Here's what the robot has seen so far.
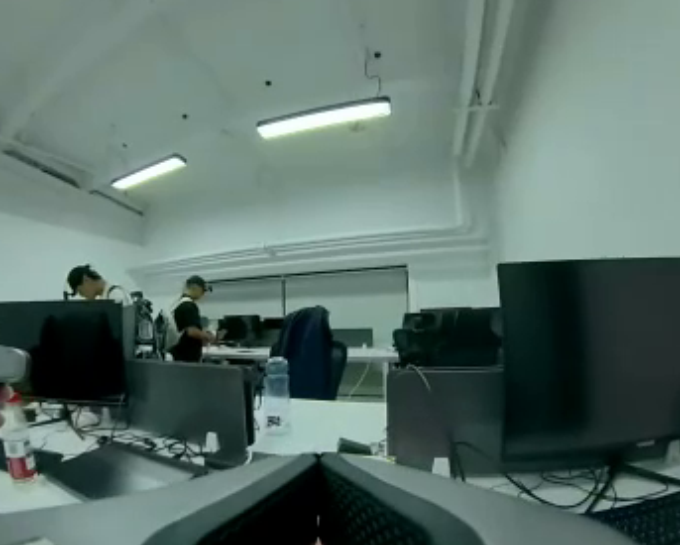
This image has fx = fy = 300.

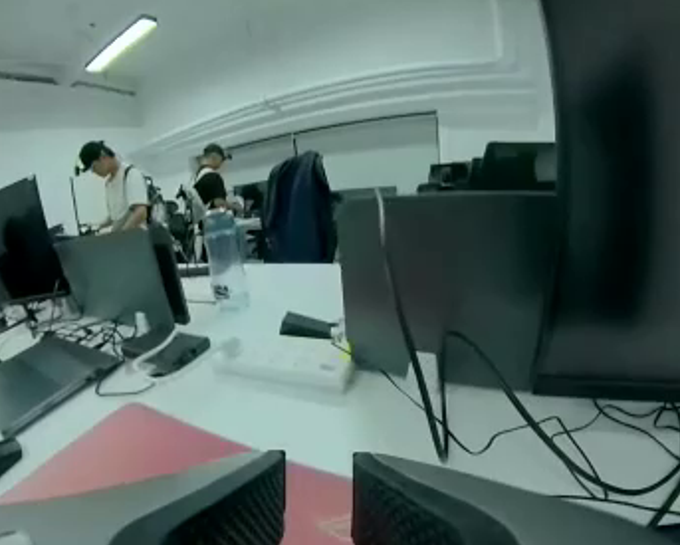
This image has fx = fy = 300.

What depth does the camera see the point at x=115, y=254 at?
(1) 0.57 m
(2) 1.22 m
1

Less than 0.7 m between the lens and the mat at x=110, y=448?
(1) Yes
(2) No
1

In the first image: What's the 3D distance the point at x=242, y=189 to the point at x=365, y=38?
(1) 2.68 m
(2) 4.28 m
1

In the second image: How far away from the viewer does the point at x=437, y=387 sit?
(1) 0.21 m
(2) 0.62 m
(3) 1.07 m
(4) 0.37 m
4

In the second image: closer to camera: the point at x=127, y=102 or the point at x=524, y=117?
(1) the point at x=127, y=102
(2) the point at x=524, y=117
2

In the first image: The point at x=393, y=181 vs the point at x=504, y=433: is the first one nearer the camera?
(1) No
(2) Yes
1

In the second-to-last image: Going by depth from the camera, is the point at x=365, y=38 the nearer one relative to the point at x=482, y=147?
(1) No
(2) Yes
2

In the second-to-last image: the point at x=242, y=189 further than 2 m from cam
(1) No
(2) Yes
2

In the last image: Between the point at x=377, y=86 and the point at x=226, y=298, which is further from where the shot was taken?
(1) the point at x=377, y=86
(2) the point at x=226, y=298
1

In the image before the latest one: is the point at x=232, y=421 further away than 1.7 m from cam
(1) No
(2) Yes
1

